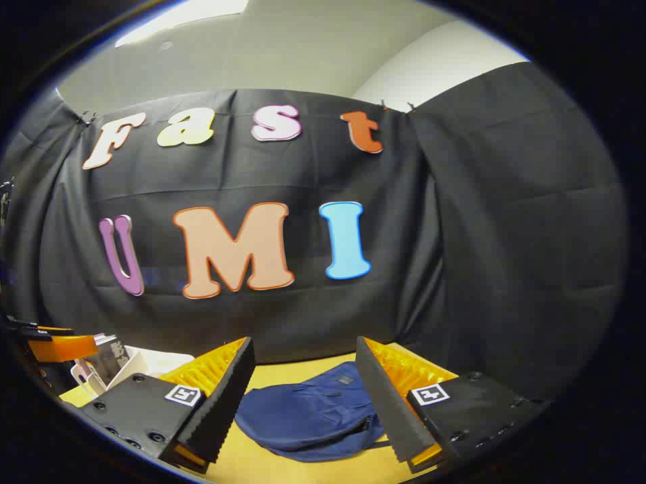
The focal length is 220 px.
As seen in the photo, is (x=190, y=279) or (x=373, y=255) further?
(x=373, y=255)

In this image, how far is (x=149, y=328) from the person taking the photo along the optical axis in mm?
513

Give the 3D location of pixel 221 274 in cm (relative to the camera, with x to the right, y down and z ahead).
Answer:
(-30.7, 11.1, 59.4)

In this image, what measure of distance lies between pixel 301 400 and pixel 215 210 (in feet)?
2.065

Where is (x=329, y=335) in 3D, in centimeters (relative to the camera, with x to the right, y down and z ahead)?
(2.7, 37.4, 69.7)

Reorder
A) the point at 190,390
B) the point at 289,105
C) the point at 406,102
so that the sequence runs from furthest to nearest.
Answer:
the point at 406,102 > the point at 289,105 > the point at 190,390

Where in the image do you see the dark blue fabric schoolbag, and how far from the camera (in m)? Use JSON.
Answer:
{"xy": [308, 410], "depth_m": 0.318}

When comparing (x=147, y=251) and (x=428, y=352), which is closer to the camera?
(x=147, y=251)

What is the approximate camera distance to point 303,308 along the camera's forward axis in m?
0.678

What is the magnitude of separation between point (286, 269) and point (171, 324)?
0.461 meters

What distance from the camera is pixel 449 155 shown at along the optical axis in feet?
2.715

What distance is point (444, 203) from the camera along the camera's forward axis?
88.2 centimetres

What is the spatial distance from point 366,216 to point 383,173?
0.257 meters

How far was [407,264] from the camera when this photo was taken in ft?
2.742

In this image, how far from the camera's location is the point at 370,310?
0.756m

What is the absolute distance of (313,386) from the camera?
16.63 inches

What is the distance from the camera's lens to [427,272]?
0.849 m

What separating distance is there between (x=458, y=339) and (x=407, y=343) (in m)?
0.269
